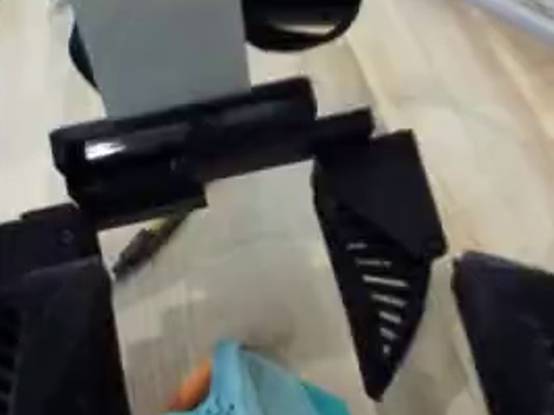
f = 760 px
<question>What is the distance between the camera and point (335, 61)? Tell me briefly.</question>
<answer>The distance from the camera to point (335, 61) is 548 mm.</answer>
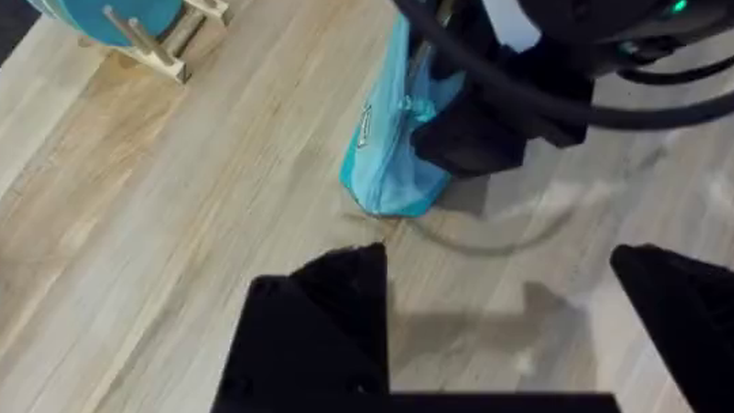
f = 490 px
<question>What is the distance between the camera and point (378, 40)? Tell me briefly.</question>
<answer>The distance from the camera to point (378, 40) is 451 mm.</answer>
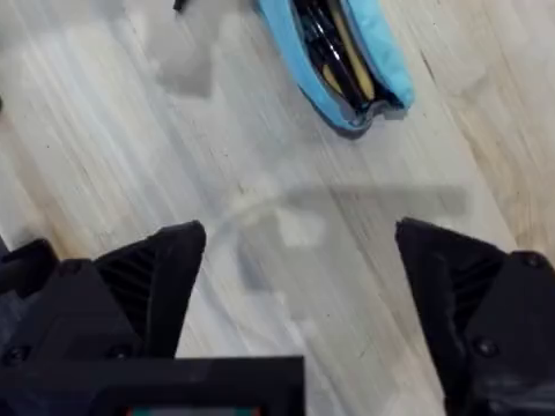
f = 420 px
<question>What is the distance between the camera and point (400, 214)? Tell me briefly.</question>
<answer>The distance from the camera to point (400, 214) is 402 mm.</answer>
